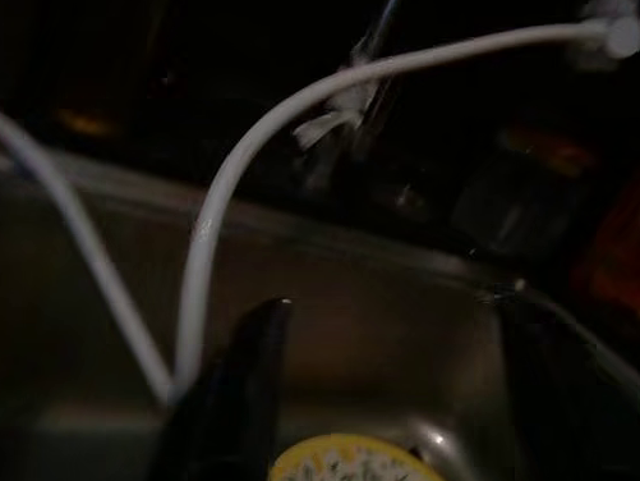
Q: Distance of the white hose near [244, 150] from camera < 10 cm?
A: No
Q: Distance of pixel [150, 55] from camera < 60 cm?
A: Yes
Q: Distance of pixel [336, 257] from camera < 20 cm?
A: No
